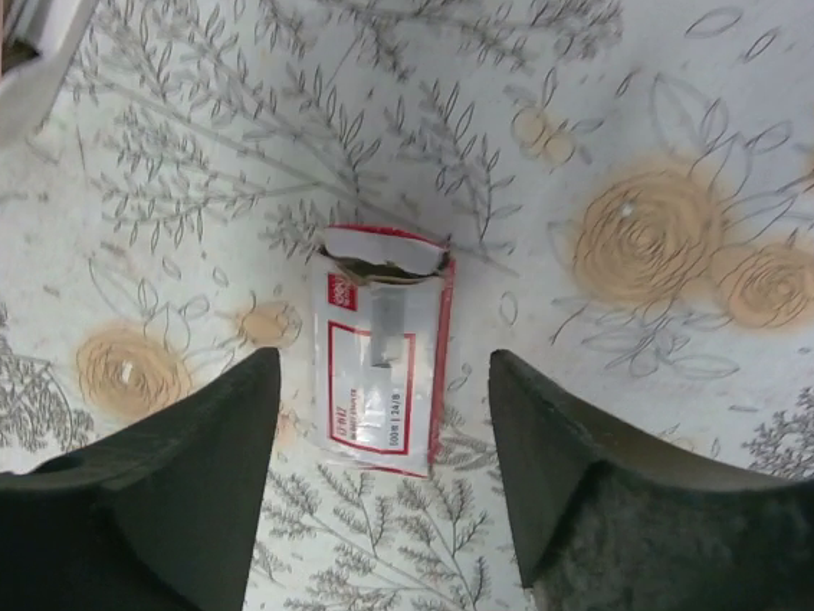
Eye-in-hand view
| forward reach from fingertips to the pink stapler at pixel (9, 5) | 5 centimetres |
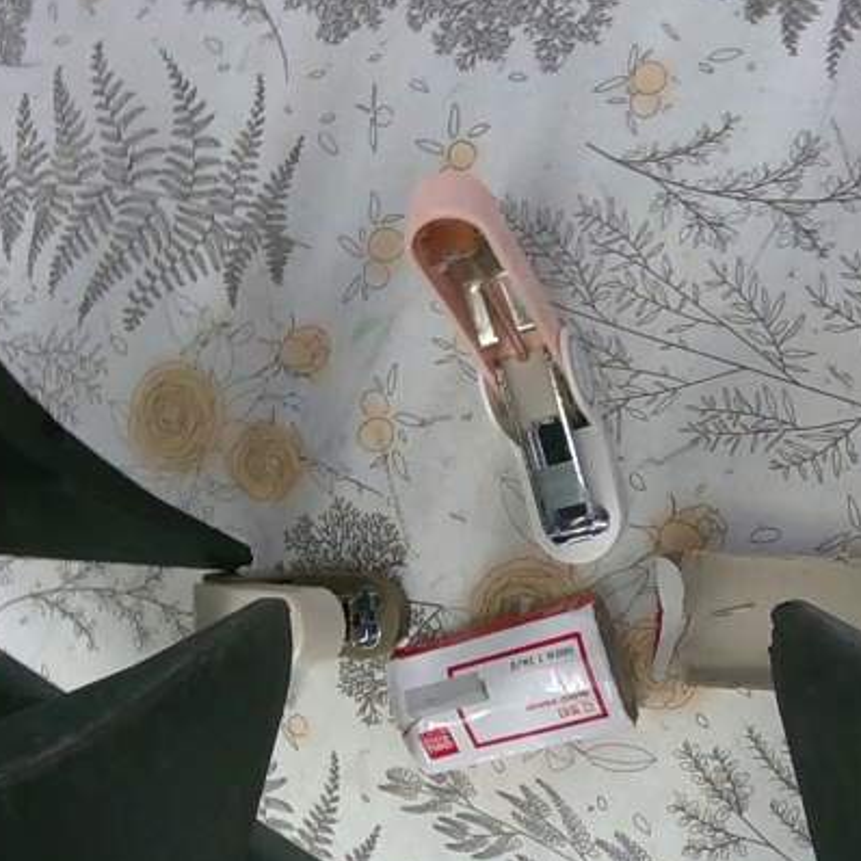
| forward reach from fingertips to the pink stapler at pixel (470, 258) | 10 centimetres |
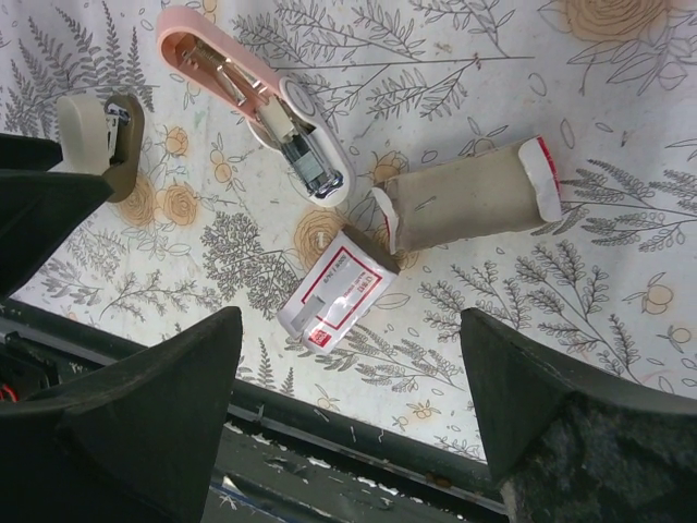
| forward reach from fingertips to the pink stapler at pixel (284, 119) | 11 centimetres |
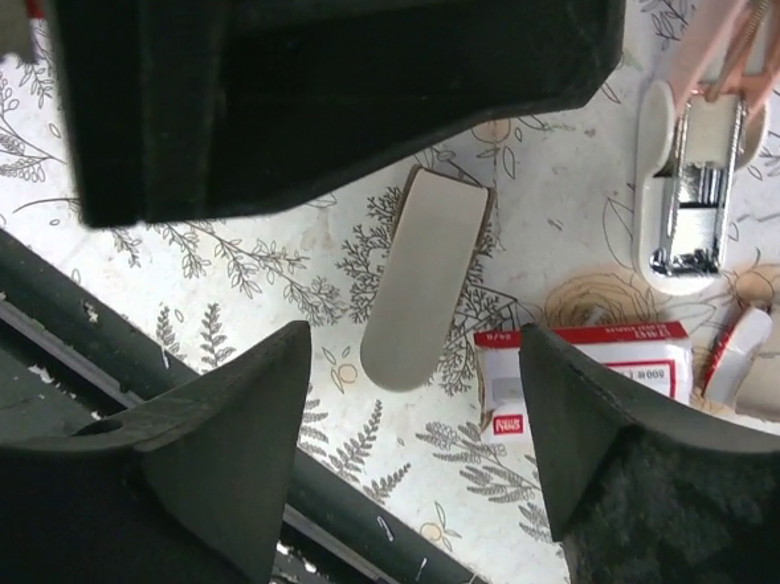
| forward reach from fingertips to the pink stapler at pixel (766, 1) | 3 centimetres |
